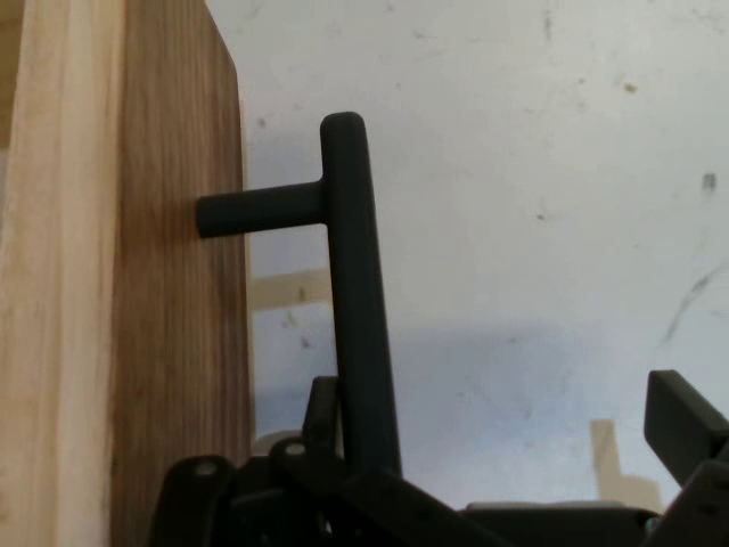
[request] Work out how far the black bar handle at pixel [353, 309] is from the camera's viewpoint.
[reply] ~17.9 cm
[request] Find the distance between the point at [590, 319] and the camera.
[reply] ~25.3 cm
[request] Please tell me whether the point at [275, 494] or the point at [551, 195] is farther from the camera.
[reply] the point at [551, 195]
[request] How far from the camera would you say the point at [300, 415] is?
[reply] ~25.8 cm
[request] How far into the scene is the point at [453, 440], counting from the camera?
[reply] ~24.6 cm
[request] How long would a straight line from the black bar handle at pixel [353, 309] to the point at [275, 494] be?
[reply] ~6.4 cm
[request] Work out how far the point at [560, 459] is from the camera's viewpoint.
[reply] ~23.8 cm
[request] Depth estimate for the point at [488, 270], please.
[reply] ~26.6 cm
